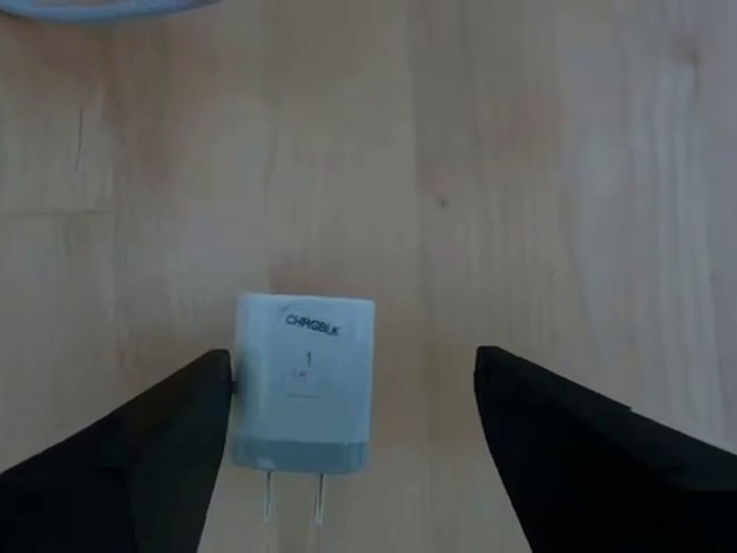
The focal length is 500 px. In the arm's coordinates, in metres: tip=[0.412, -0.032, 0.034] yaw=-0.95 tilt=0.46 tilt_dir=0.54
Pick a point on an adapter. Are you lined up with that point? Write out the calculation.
Adapter: pixel (303, 383)
Where the gripper would land: (351, 360)
Gap right in the picture ≈ -0.011 m
Gap up in the picture ≈ -0.005 m
Picture right, in the arm's axes = (cos(yaw), sin(yaw)) = (cos(-0.95), sin(-0.95)) = (0.582, -0.813)
Picture up, in the arm's axes = (-sin(yaw), cos(yaw)) = (0.813, 0.582)
Move = gap right × picture right + gap up × picture up = -0.011 × (0.582, -0.813) + (-0.005) × (0.813, 0.582) = (-0.010, 0.006) m
Target = tip + move = (0.412, -0.032) + (-0.010, 0.006) = (0.402, -0.026) m
Length of the move = √((-0.010)² + 0.006²) = 0.012 m
Lined up (within 0.02 m)? 0.012 < 0.02, so yes
